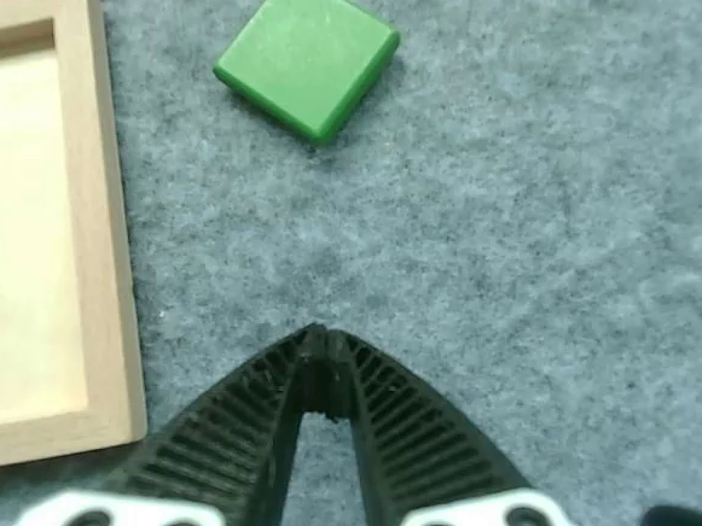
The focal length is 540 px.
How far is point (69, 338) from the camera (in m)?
0.139
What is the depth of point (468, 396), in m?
0.133
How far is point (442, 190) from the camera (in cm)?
14.2
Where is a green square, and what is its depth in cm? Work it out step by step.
Pixel: (305, 54)
Edge pixels: (266, 112), (347, 0)
Span in pixels = √((347 - 266)² + (112 - 0)²) = 138 px
Real span ≈ 3.6 cm
Depth = focal length · real span / span in pixels = 540 · 3.6 / 138 = 14.1 cm
